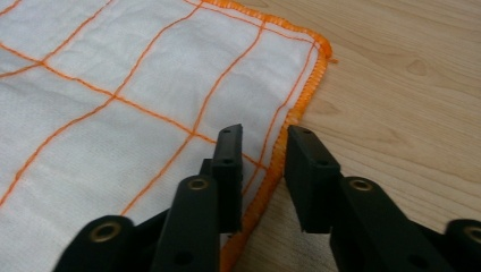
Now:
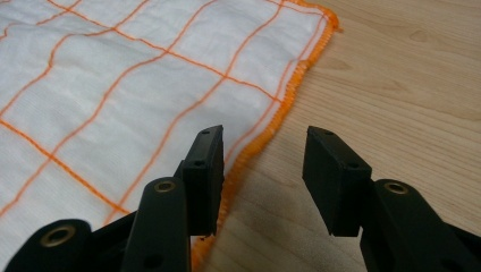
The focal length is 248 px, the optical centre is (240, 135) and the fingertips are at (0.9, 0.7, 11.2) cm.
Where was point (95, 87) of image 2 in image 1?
[2, 162]
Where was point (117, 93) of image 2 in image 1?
[36, 171]
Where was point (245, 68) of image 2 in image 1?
[218, 121]
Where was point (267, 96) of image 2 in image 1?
[248, 162]
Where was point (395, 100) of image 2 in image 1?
[392, 157]
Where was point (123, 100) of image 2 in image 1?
[44, 181]
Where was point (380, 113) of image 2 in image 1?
[377, 178]
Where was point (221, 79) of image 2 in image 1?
[188, 138]
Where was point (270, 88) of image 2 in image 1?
[252, 150]
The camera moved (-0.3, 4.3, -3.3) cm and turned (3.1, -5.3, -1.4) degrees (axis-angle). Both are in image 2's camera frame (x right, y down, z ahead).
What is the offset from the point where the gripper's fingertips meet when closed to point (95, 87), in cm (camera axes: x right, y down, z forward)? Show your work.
Same point in image 1: (2, 162)
Lens distortion: small
Without the rotation = (2, 162) rotated by (-3.1, 5.3, 1.4) degrees = (41, 168)
Shift in y = 168 - 87 = 81 px
Pixels from centre = 168 - 135 = 33 px
Depth = (focal length * move down - pixels from centre * move ahead) / shift = (248 * 4.3 - 33 * (-3.3)) / 81 = (1066.4 - (-108.9)) / 81 = 1175.3 / 81 = 14.5 cm
Right of the camera = (x - centre x) * depth / focal length = (95 - 240) * 14.5 / 248 = -8.5 cm
Down from the camera = (y - centre y) * depth / focal length = (87 - 135) * 14.5 / 248 = -2.8 cm
Offset = (right, down, depth) - fingertips = (-8.5, -2.8, 14.5) - (0.9, 0.7, 11.2) = (-9.4, -3.5, 3.3) cm
Would the fingertips close on that exact spot? no
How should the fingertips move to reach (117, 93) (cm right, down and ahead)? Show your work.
Same point in image 1: (36, 171)
Lens distortion: small
Without the rotation = (36, 171) rotated by (-3.1, 5.3, 1.4) degrees = (69, 177)
Shift in y = 177 - 93 = 84 px
Pixels from centre = 177 - 135 = 42 px
Depth = (focal length * move down - pixels from centre * move ahead) / shift = (248 * 4.3 - 42 * (-3.3)) / 84 = (1066.4 - (-138.6)) / 84 = 1205 / 84 = 14.3 cm
Right of the camera = (x - centre x) * depth / focal length = (117 - 240) * 14.3 / 248 = -7.1 cm
Down from the camera = (y - centre y) * depth / focal length = (93 - 135) * 14.3 / 248 = -2.4 cm
Offset = (right, down, depth) - fingertips = (-7.1, -2.4, 14.3) - (0.9, 0.7, 11.2) = (-8.0, -3.1, 3.1) cm
Would the fingertips close on that exact spot? no
